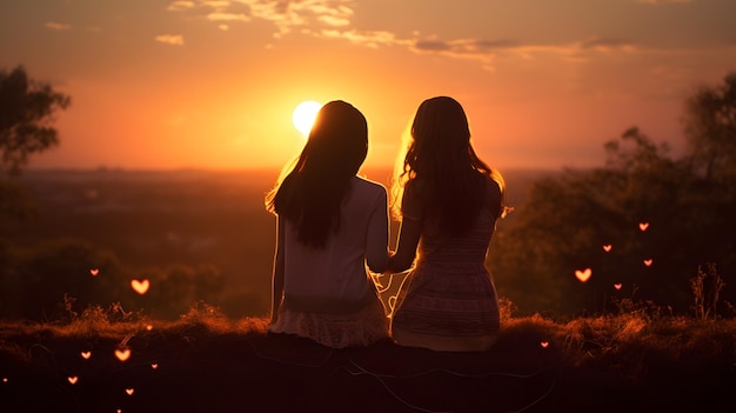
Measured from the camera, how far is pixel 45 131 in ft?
113

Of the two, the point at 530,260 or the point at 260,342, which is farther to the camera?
the point at 530,260

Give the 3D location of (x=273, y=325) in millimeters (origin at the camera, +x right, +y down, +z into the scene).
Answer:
(-803, 1008, 6957)

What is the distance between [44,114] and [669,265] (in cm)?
2717

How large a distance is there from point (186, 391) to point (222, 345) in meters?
0.52

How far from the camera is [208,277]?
165 ft

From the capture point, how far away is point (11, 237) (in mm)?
42031

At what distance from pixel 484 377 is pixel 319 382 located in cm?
131

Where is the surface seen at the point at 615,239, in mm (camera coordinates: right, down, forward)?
(11332, 1507, 37531)

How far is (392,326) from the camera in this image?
7020 millimetres

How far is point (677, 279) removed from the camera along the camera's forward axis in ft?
109

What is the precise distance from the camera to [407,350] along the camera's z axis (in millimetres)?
6809

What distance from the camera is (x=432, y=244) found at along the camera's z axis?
6.88 meters

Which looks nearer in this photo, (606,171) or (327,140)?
(327,140)

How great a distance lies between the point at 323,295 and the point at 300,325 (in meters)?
0.32

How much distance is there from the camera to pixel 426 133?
6.66 m

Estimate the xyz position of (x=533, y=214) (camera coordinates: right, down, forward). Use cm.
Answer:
(809, 40, 4016)

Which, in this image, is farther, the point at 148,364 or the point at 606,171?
the point at 606,171

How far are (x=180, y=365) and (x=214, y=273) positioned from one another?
4597cm

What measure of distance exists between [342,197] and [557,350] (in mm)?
2203

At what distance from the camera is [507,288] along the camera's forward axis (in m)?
39.9
